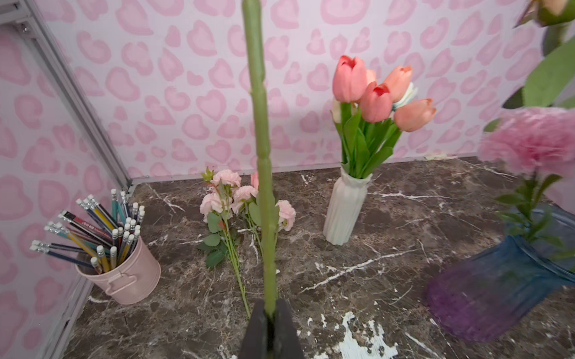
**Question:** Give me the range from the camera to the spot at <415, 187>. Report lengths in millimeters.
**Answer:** ~646 mm

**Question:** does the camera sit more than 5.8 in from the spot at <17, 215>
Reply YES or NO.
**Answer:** YES

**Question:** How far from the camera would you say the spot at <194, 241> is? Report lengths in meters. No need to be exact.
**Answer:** ~0.49 m

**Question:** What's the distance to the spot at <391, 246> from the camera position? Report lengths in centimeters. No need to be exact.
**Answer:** ~51 cm

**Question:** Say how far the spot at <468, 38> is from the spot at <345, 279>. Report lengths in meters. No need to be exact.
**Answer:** ~0.59 m

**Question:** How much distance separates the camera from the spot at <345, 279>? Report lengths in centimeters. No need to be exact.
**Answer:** ~45 cm

